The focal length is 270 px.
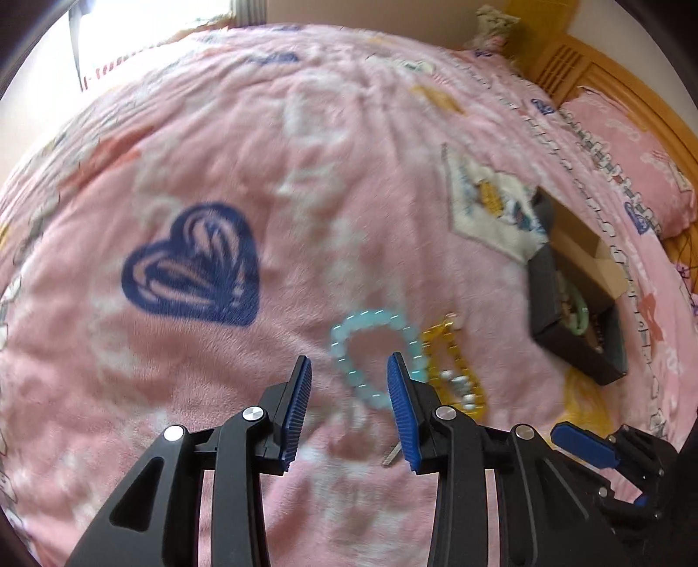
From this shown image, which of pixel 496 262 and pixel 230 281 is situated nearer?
pixel 230 281

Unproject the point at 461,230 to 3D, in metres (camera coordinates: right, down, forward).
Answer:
(0.106, -0.065, 0.227)

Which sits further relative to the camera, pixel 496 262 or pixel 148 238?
pixel 496 262

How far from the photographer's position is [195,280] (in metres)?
0.173

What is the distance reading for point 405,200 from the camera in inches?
8.86

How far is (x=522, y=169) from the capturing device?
12.76 inches

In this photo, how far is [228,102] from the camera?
28.8 cm

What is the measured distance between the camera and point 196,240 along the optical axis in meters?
0.185

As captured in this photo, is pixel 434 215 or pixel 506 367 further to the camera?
pixel 434 215

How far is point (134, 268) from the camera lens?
16.4 cm

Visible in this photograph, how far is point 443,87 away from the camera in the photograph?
44.3cm

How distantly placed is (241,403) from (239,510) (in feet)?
0.384

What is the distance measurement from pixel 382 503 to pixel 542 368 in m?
0.172

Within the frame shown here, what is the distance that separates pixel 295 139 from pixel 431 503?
352 mm

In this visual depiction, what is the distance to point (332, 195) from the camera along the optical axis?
0.722 ft

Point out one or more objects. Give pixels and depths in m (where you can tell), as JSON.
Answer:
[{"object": "dark blue heart", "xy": [192, 269], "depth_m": 0.175}, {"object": "wooden headboard", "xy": [568, 66]}, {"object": "pink blanket", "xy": [219, 109], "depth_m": 0.275}, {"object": "light-blue bead bracelet", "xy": [370, 352]}, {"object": "pink pillow", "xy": [628, 156]}]

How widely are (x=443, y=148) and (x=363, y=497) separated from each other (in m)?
0.380

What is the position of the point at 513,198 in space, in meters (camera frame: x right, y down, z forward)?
(0.219, -0.134, 0.286)
